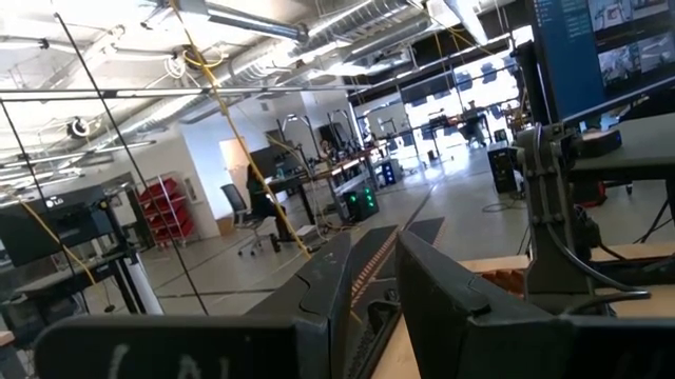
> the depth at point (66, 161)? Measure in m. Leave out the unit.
4.924
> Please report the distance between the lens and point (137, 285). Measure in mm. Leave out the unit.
2631
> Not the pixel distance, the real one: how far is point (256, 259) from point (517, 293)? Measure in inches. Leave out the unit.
160.0
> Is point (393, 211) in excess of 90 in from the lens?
Yep
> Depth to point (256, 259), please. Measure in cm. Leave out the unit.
445.2
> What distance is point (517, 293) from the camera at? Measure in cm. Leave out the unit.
71.8
